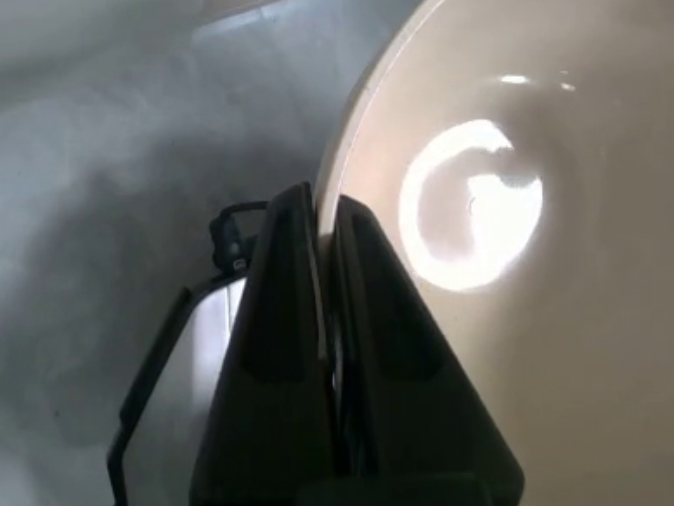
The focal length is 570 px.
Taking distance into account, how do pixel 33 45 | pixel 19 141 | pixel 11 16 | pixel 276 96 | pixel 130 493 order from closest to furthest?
pixel 11 16
pixel 33 45
pixel 130 493
pixel 19 141
pixel 276 96

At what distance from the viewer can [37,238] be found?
1.926ft

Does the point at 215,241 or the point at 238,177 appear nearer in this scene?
the point at 215,241

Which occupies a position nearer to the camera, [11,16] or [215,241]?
[11,16]

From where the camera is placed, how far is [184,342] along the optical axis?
0.437 metres

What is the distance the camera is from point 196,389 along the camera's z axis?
1.450 ft

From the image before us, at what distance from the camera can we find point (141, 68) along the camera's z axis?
0.618 m

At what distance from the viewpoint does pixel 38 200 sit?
0.584 meters

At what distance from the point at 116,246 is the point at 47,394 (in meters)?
0.181

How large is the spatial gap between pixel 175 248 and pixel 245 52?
9.67 inches

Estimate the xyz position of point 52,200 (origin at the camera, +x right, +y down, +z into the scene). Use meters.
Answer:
(-0.313, -0.058, 0.590)

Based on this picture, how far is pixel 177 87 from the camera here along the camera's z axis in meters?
0.631

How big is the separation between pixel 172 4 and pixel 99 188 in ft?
0.926

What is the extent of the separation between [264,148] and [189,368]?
0.323 meters

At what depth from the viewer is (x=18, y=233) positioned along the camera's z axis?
57.9 centimetres

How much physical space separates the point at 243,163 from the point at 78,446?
1.236 ft

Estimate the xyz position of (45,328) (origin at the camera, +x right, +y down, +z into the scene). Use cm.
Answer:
(-32.3, 8.4, 59.7)

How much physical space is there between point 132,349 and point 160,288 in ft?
0.251

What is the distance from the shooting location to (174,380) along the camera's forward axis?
43.8 centimetres

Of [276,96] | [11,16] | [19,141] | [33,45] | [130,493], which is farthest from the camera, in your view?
[276,96]

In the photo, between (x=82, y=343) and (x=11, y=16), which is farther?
(x=82, y=343)

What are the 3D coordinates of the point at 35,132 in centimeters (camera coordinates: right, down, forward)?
(-32.7, -13.0, 57.6)

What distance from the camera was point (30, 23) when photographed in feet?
1.036
